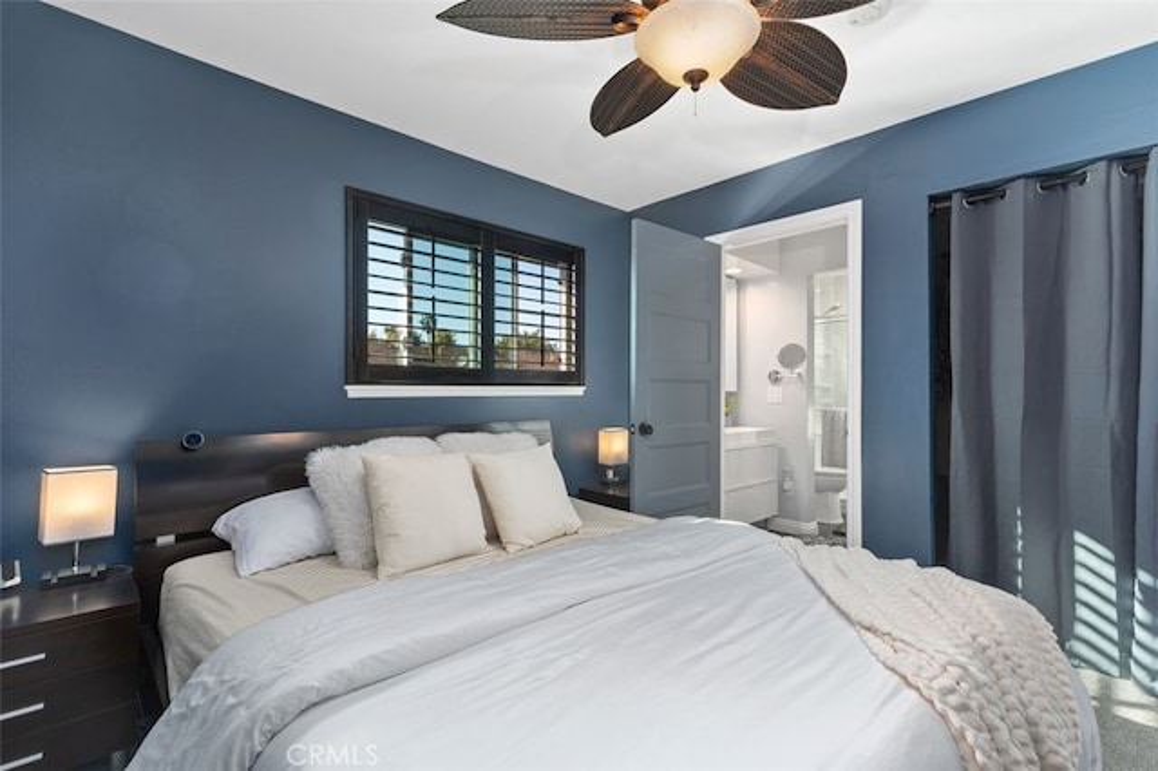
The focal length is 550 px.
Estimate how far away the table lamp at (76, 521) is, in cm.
179.0
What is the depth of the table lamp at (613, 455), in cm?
357.0
